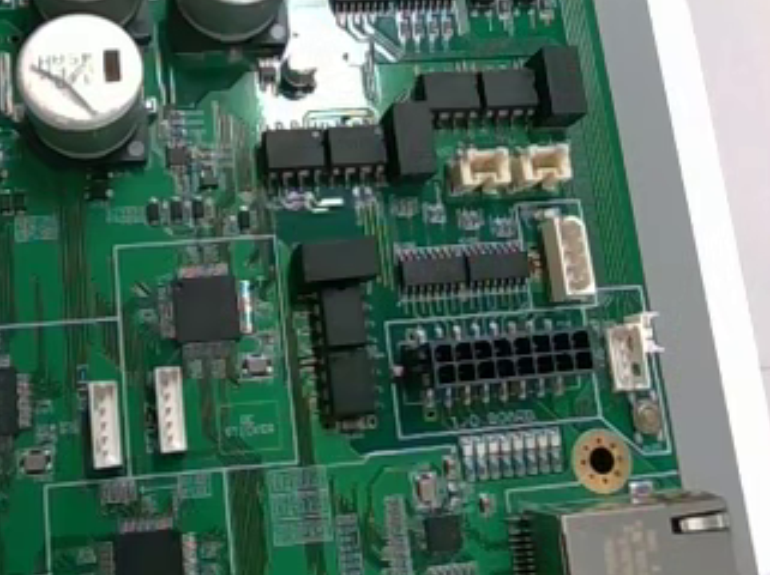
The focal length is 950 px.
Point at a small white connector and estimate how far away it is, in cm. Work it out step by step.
Pixel: (629, 350)
Endpoints: (629, 317), (639, 388)
Span in the image = sqrt((639 - 629)**2 + (388 - 317)**2) = 72 px
Physical span ~ 1.1 cm
Depth = focal length * physical span / span in the image = 950 * 1.1 / 72 = 14.5 cm
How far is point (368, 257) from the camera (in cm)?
13.9
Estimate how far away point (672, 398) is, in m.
0.147
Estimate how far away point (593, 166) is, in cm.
15.4
